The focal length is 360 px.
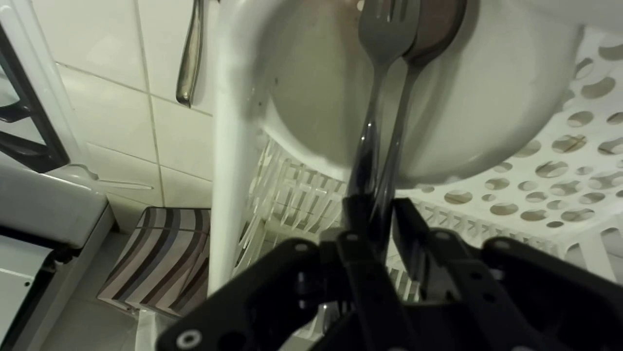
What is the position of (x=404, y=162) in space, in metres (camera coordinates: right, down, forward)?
(0.042, -0.007, 0.167)

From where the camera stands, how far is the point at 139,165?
42.4 centimetres

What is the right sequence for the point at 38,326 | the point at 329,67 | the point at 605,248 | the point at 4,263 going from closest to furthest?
1. the point at 329,67
2. the point at 605,248
3. the point at 4,263
4. the point at 38,326

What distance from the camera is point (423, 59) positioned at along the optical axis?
0.144m

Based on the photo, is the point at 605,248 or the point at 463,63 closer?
the point at 463,63

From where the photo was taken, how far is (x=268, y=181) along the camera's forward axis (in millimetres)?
365

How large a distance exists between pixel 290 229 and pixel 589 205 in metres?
0.305

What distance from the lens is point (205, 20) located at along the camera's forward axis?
252 millimetres

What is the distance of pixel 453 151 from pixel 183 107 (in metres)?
0.254

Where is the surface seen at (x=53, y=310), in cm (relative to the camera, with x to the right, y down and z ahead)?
(-34.7, 17.7, 47.6)

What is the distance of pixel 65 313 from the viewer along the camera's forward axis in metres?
0.513

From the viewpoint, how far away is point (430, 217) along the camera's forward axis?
1.149 feet

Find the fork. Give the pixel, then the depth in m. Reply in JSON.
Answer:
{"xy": [386, 41], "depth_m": 0.144}

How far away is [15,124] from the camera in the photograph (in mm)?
426

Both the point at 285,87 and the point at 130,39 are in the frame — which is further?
the point at 130,39

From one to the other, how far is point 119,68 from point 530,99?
308 mm

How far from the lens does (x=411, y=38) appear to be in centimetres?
14.0

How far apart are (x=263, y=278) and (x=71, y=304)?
561mm
